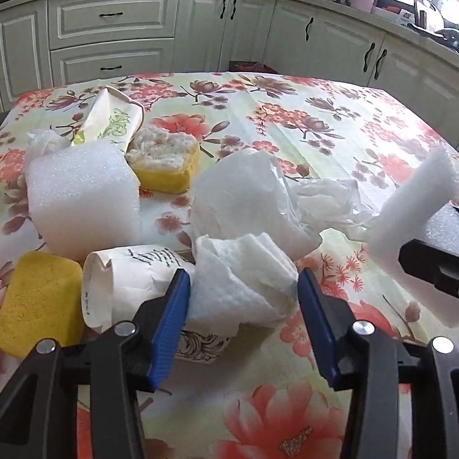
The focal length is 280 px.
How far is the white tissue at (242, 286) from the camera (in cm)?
12.9
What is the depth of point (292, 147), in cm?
31.3
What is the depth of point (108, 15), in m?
1.092
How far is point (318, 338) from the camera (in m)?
0.086
